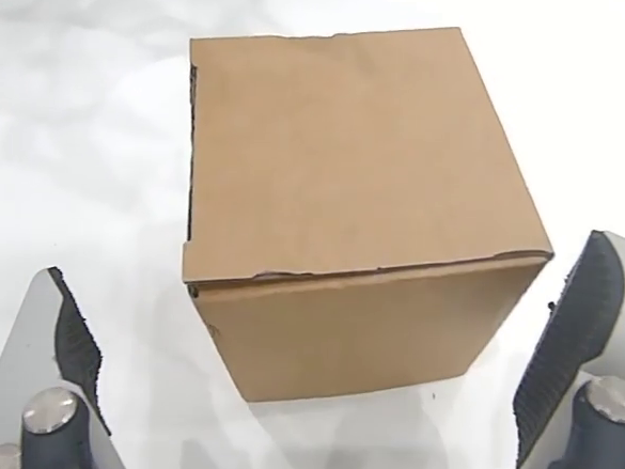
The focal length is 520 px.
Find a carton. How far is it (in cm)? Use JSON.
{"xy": [346, 155], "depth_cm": 12.7}
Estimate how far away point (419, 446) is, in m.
0.17
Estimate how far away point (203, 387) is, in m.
0.18
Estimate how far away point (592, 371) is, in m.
0.08
